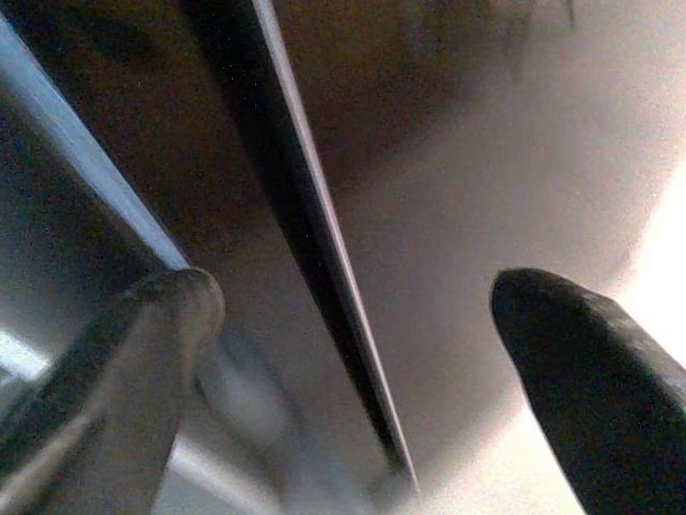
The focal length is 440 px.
Query: Tell me the distance from the viewpoint to point (270, 105). In metres, please.
Result: 0.124 metres
Query: Point (625, 358) is how far from the camera in metres?
Result: 0.064 metres
Query: What is the Euclidean distance between point (159, 363) and point (580, 356) in metres?
Result: 0.070 metres
